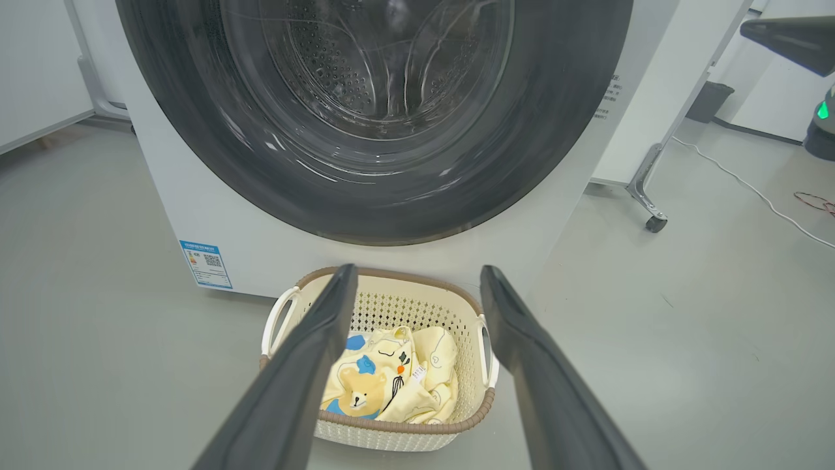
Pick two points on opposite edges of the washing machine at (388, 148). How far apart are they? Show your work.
Physical size: about 58.4 cm
Edges: (141, 148), (605, 148)
Size in pixels = 605 - 141 = 464 px
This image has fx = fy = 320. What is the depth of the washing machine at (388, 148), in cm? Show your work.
Depth = focal length * physical size / size in pixels = 320 * 58.4 / 464 = 40.3 cm
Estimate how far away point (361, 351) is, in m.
0.469
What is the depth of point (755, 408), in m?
0.572
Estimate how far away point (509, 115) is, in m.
0.337
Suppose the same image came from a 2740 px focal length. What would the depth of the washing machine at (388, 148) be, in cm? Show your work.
Depth = focal length * physical size / size in pixels = 2740 * 58.4 / 464 = 344.9 cm
